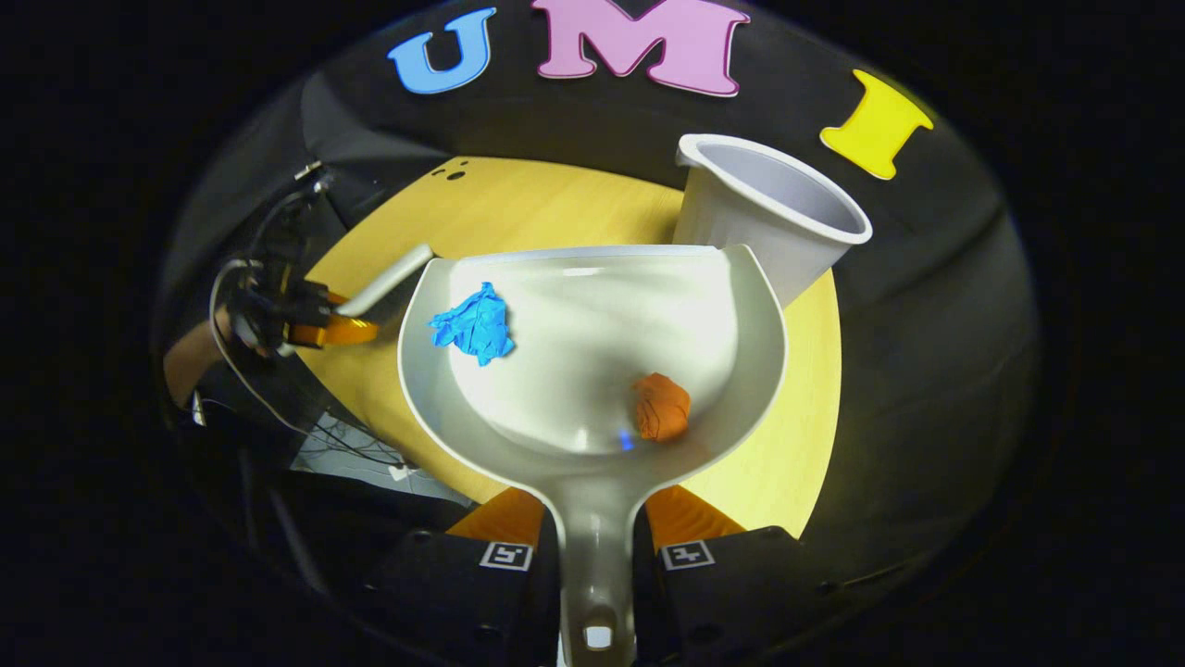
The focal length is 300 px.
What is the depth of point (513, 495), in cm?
10.9
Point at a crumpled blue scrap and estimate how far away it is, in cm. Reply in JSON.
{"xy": [473, 321], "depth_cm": 16.8}
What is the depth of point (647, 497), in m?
0.101
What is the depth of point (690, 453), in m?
0.123
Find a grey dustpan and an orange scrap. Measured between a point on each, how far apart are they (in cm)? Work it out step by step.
Grey dustpan: at (593, 346), depth ≈ 16.6 cm
Orange scrap: at (661, 407), depth ≈ 14.5 cm
Difference in the image plane ≈ 4.9 cm
Depth difference = 16.6 - 14.5 = 2.1 cm
Straight-line distance = √(difference in the image plane² + depth difference²) = √(4.9² + 2.1²) = 5.3 cm
